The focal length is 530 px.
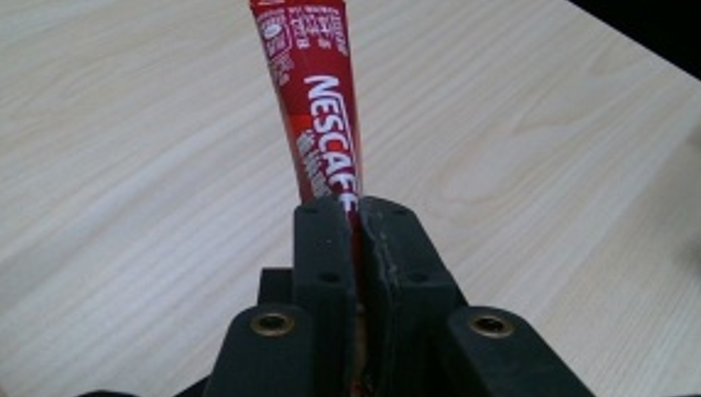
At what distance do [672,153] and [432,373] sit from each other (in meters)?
0.310

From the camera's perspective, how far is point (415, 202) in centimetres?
26.9

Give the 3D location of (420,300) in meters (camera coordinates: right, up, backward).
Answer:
(0.010, -0.015, -0.077)

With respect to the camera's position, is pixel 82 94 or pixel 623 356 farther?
pixel 82 94

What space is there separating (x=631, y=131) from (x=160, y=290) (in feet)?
0.924

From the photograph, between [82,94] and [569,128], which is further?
[569,128]

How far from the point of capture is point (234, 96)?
0.941ft

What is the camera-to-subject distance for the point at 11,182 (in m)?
0.232

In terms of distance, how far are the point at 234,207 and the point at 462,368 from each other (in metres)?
0.194

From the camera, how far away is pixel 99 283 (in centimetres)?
21.3

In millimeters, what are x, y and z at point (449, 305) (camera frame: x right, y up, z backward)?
(14, -15, -78)

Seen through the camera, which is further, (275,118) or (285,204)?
(275,118)

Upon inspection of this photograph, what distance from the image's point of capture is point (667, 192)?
12.10 inches

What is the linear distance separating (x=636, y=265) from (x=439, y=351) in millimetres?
238

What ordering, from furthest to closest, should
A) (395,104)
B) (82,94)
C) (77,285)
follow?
(395,104)
(82,94)
(77,285)

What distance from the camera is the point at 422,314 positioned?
3.04 inches

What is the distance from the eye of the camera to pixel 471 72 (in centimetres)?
33.5

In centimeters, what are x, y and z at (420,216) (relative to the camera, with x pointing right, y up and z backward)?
(3.3, -0.9, -26.4)

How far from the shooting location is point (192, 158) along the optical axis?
0.259m

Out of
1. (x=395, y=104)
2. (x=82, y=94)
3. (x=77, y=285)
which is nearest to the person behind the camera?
(x=77, y=285)

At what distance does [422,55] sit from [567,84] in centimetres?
9.2

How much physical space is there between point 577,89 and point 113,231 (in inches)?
11.16

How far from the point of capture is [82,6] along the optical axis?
12.15 inches
